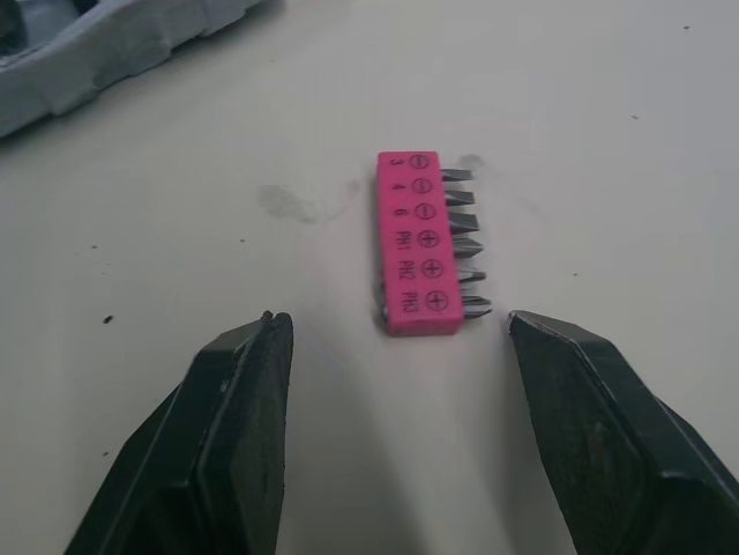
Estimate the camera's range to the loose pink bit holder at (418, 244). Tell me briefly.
Looks like 10.3 centimetres.

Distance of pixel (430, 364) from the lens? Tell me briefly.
10.4 centimetres from the camera.

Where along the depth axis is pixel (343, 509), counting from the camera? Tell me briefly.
That's 8.8 centimetres.

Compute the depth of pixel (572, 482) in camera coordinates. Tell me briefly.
Maybe 7.4 centimetres.

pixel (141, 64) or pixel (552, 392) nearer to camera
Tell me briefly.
Closer: pixel (552, 392)

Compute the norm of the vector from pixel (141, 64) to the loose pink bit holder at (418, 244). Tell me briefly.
Approximately 10.1 centimetres.

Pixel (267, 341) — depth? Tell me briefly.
It's 8.5 centimetres away.

